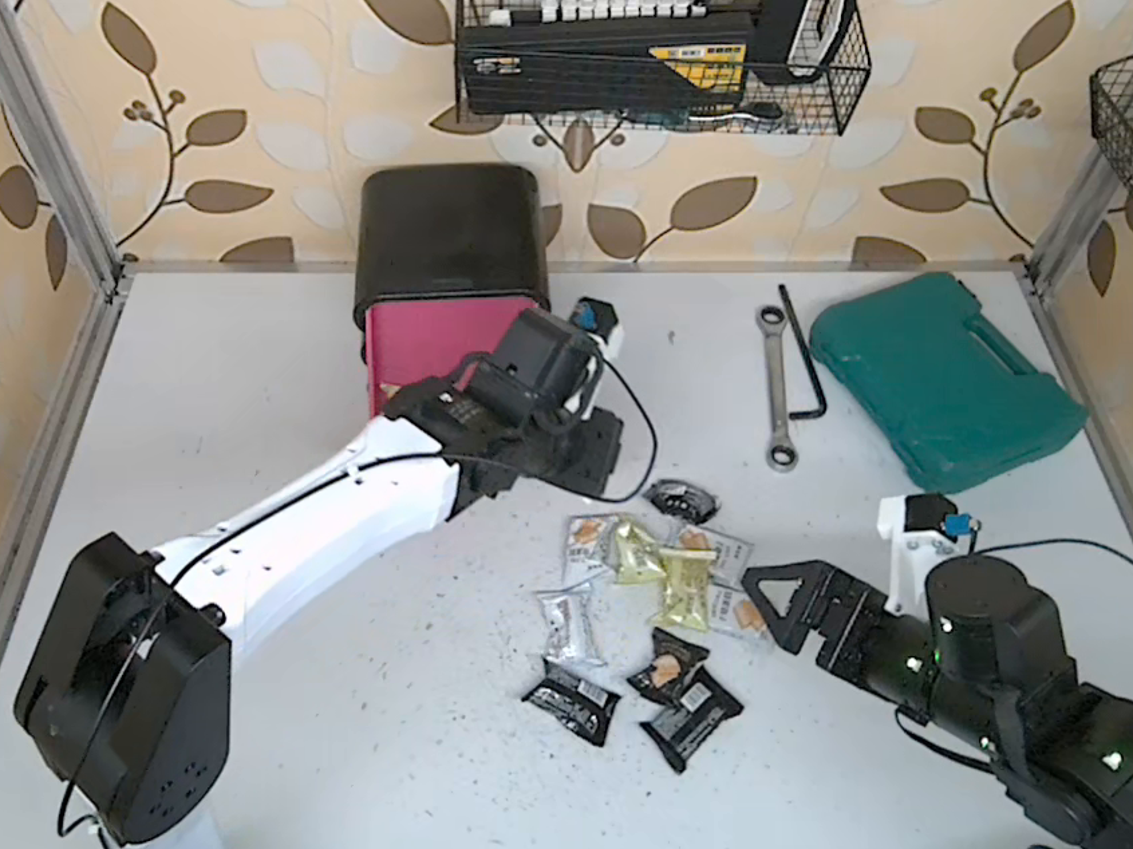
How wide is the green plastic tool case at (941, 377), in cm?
24.8
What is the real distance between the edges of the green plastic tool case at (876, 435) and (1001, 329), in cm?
22.3
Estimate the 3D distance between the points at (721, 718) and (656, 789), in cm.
8.2
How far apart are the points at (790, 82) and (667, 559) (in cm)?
47.1
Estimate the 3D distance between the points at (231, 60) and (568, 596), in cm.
65.5
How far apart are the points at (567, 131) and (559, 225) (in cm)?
14.1
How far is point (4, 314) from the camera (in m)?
1.06
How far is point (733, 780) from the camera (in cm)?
84.8
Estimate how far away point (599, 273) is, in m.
1.26
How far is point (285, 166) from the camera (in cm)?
114.6
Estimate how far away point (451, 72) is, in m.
0.85
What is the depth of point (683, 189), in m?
1.17
